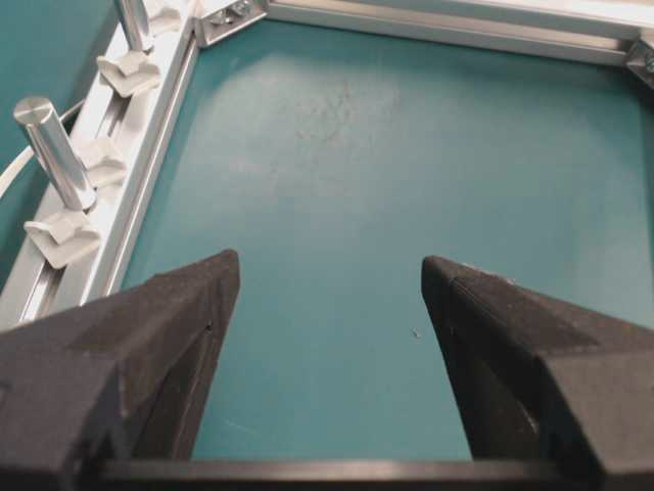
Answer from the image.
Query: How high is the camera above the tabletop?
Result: 23.9 cm
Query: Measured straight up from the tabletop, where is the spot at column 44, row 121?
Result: 8.0 cm
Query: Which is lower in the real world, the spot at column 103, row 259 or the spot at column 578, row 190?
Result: the spot at column 578, row 190
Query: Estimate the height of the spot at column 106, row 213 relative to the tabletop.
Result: 3.1 cm
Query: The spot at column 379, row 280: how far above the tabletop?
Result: 0.0 cm
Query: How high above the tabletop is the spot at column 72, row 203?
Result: 3.7 cm
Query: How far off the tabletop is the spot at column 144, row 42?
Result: 3.6 cm
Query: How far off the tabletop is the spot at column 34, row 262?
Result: 3.1 cm
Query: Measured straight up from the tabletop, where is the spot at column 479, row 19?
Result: 1.5 cm
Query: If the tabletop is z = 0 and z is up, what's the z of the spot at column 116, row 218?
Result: 2.9 cm
